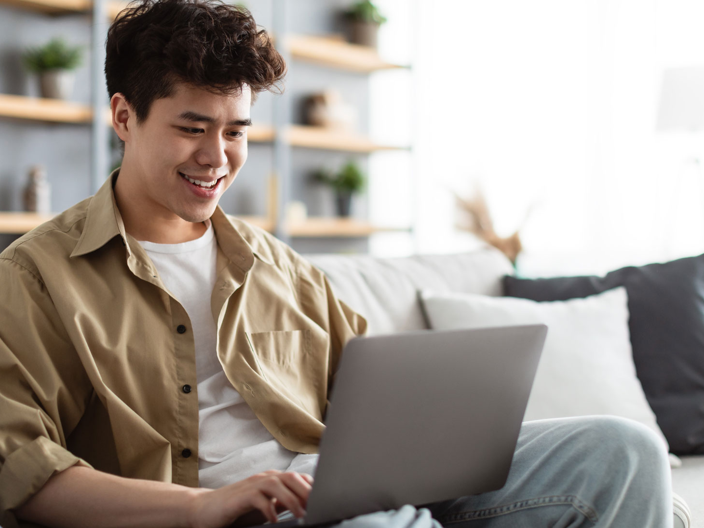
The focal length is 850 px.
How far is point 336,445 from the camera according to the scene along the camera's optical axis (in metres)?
0.94

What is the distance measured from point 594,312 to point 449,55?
357 centimetres

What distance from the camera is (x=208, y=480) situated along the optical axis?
1234 millimetres

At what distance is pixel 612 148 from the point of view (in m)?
4.85

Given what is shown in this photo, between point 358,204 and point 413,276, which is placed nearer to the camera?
point 413,276

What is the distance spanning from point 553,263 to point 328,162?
142 cm

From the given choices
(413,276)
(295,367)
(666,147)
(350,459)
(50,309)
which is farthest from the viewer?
(666,147)

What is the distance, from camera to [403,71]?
16.6 feet

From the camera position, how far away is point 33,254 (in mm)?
1208

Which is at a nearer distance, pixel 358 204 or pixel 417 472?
pixel 417 472

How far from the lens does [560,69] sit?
5.02 meters

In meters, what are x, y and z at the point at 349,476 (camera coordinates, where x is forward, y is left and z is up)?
(0.97, 0.00, -0.24)

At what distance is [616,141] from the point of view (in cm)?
484

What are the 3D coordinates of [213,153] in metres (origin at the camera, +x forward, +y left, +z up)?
(1.30, 0.21, 0.17)

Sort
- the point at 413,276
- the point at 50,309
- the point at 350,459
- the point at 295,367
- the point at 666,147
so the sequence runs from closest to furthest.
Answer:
the point at 350,459, the point at 50,309, the point at 295,367, the point at 413,276, the point at 666,147

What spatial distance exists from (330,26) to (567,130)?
4.98 ft

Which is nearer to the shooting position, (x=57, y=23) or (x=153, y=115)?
(x=153, y=115)

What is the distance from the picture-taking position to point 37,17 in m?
3.45

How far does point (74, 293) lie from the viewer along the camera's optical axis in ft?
3.93

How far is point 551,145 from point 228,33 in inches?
157

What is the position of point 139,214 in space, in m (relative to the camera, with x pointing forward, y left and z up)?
(1.35, 0.33, 0.08)

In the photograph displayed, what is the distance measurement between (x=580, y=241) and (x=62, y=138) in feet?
9.57

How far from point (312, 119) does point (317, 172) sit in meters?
0.30
